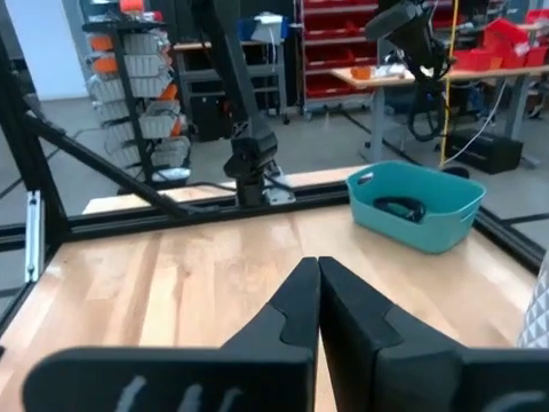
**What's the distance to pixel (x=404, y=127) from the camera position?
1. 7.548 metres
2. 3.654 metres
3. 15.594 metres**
2.

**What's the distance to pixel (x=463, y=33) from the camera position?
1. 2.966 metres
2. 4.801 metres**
1.

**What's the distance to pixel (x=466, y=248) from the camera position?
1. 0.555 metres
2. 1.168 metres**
1.

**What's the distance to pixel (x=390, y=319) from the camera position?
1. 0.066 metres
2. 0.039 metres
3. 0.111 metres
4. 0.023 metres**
1.

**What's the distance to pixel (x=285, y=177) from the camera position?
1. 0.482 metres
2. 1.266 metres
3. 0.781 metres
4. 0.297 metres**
3.

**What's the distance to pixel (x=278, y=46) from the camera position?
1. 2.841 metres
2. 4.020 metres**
2.

